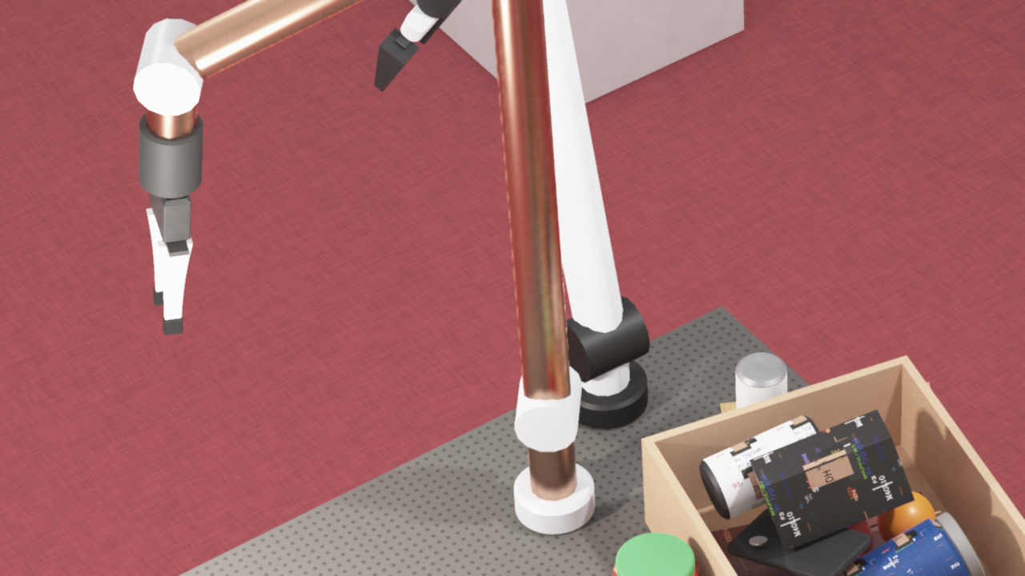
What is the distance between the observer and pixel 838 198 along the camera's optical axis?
576.7 cm

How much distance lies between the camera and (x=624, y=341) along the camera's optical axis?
412.4 centimetres

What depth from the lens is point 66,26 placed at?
243.59 inches

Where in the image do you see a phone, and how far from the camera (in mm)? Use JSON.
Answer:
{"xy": [803, 557], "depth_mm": 3886}

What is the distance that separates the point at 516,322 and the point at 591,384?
143.9 centimetres

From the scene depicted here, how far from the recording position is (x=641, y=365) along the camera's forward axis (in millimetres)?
4255

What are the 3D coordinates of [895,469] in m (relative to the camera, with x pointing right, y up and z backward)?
(0.381, -0.180, -3.875)

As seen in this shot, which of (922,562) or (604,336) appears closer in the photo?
(922,562)

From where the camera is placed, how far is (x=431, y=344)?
557.5cm

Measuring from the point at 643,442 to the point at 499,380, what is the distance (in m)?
1.531

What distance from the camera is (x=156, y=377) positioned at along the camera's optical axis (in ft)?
18.225

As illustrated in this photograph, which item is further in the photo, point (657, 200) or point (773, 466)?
point (657, 200)

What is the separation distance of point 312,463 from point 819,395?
1496 mm

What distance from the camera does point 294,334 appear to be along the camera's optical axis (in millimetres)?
5607

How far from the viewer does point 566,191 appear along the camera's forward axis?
403.1cm

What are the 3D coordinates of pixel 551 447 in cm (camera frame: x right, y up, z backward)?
(4.0, -16.3, -398.9)

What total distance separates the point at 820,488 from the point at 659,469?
18.0cm
